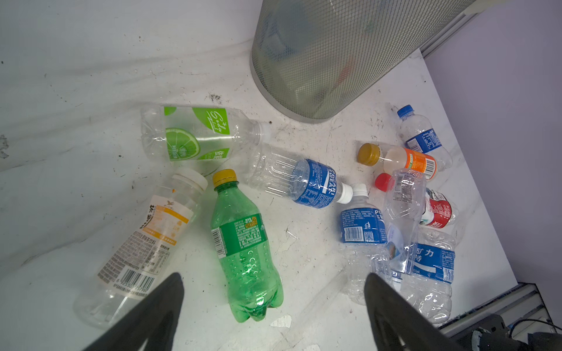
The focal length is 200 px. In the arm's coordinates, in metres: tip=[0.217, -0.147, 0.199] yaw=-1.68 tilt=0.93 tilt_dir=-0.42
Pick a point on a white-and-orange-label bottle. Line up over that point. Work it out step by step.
White-and-orange-label bottle: at (152, 237)
Spot straight below the gripper: (225, 273)
Offset right in the image ≈ -0.073 m
Offset up in the image ≈ 0.031 m
Image right, in the arm's axes = (cos(yaw), sin(yaw)) = (cos(-1.68), sin(-1.68)) = (-0.109, -0.994)
Image up, in the arm's axes = (-sin(yaw), cos(yaw)) = (0.994, -0.109)
Move = offset right * image right + offset up * image up = -0.073 * (-0.109, -0.994) + 0.031 * (0.994, -0.109) = (0.039, 0.069) m
Target = tip + move = (0.217, -0.147) + (0.039, 0.069) = (0.256, -0.078) m
Distance to move = sqrt(0.039^2 + 0.069^2) = 0.079 m
Lined up to begin with (within 0.02 m)? 0.079 >= 0.02, so no
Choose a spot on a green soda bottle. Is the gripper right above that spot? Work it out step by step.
Green soda bottle: at (243, 252)
Spot straight below the gripper: (225, 273)
Offset right in the image ≈ 0.014 m
Offset up in the image ≈ 0.020 m
Image right, in the arm's axes = (cos(yaw), sin(yaw)) = (cos(-1.68), sin(-1.68)) = (-0.109, -0.994)
Image up, in the arm's axes = (-sin(yaw), cos(yaw)) = (0.994, -0.109)
Move = offset right * image right + offset up * image up = 0.014 * (-0.109, -0.994) + 0.020 * (0.994, -0.109) = (0.018, -0.016) m
Target = tip + move = (0.217, -0.147) + (0.018, -0.016) = (0.235, -0.163) m
Distance to move = sqrt(0.018^2 + (-0.016)^2) = 0.024 m
Lined up (within 0.02 m)? 0.024 >= 0.02, so no
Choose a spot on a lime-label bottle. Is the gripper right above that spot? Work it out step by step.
Lime-label bottle: at (195, 134)
Spot straight below the gripper: (225, 273)
Offset right in the image ≈ -0.052 m
Offset up in the image ≈ 0.140 m
Image right, in the arm's axes = (cos(yaw), sin(yaw)) = (cos(-1.68), sin(-1.68)) = (-0.109, -0.994)
Image up, in the arm's axes = (-sin(yaw), cos(yaw)) = (0.994, -0.109)
Move = offset right * image right + offset up * image up = -0.052 * (-0.109, -0.994) + 0.140 * (0.994, -0.109) = (0.145, 0.036) m
Target = tip + move = (0.217, -0.147) + (0.145, 0.036) = (0.362, -0.111) m
Distance to move = sqrt(0.145^2 + 0.036^2) = 0.149 m
Lined up (within 0.02 m)? 0.149 >= 0.02, so no
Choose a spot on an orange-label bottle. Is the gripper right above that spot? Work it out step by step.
Orange-label bottle: at (410, 161)
Spot straight below the gripper: (225, 273)
Offset right in the image ≈ 0.327 m
Offset up in the image ≈ 0.172 m
Image right, in the arm's axes = (cos(yaw), sin(yaw)) = (cos(-1.68), sin(-1.68)) = (-0.109, -0.994)
Image up, in the arm's axes = (-sin(yaw), cos(yaw)) = (0.994, -0.109)
Move = offset right * image right + offset up * image up = 0.327 * (-0.109, -0.994) + 0.172 * (0.994, -0.109) = (0.135, -0.344) m
Target = tip + move = (0.217, -0.147) + (0.135, -0.344) = (0.352, -0.491) m
Distance to move = sqrt(0.135^2 + (-0.344)^2) = 0.370 m
Lined up (within 0.02 m)? 0.370 >= 0.02, so no
